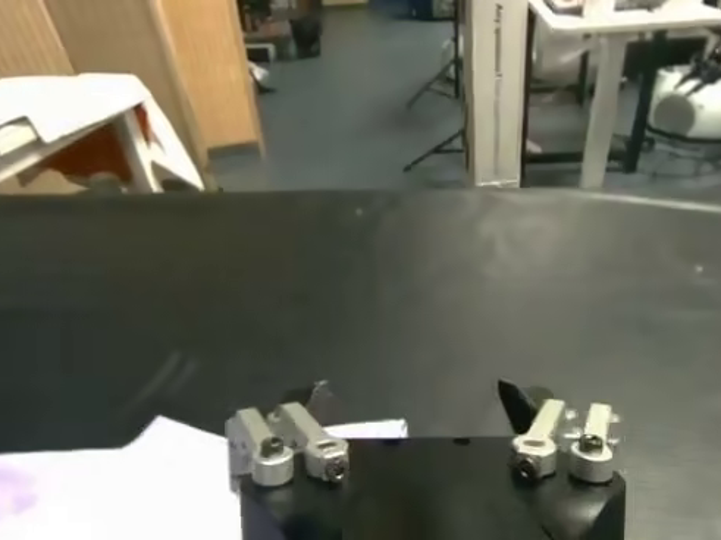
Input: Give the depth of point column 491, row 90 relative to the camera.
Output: 1066 mm
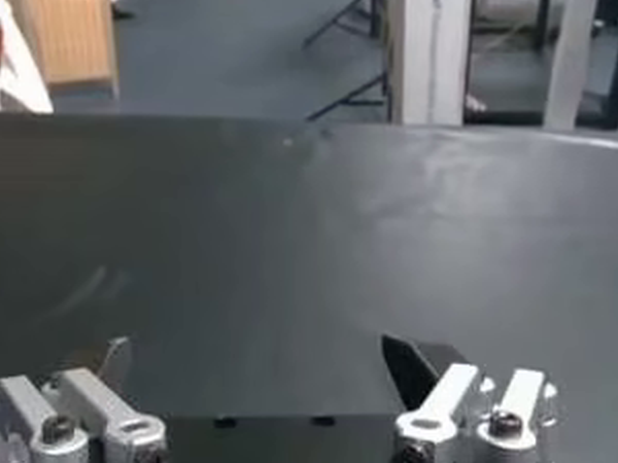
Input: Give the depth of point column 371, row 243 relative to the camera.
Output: 451 mm
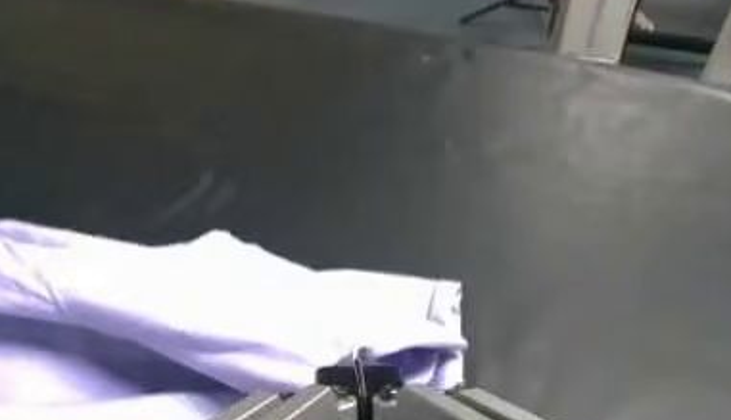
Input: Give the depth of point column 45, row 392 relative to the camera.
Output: 275 mm
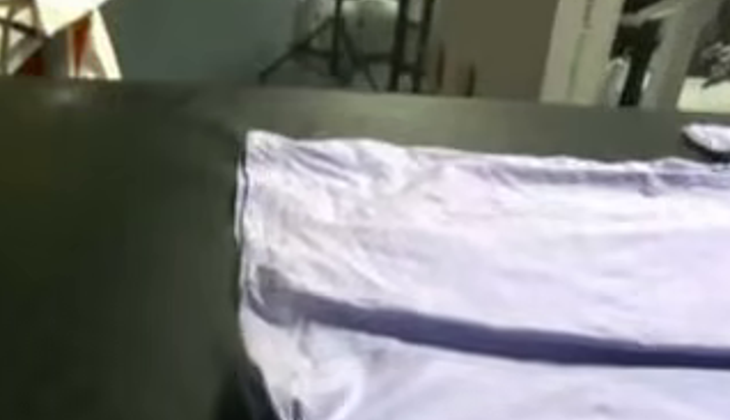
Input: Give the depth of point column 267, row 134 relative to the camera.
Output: 493 mm
